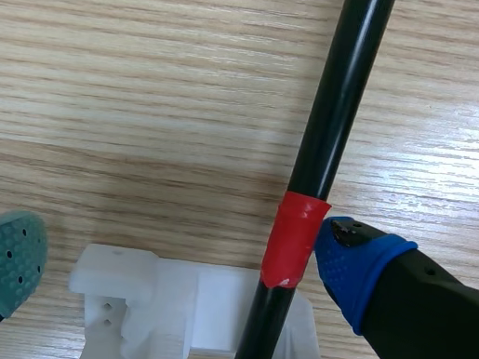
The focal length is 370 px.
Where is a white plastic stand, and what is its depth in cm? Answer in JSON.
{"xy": [155, 309], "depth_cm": 12.7}
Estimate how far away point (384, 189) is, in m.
0.137
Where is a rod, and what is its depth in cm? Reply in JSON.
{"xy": [364, 13], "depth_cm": 9.2}
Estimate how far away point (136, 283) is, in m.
0.127
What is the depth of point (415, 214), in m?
0.141
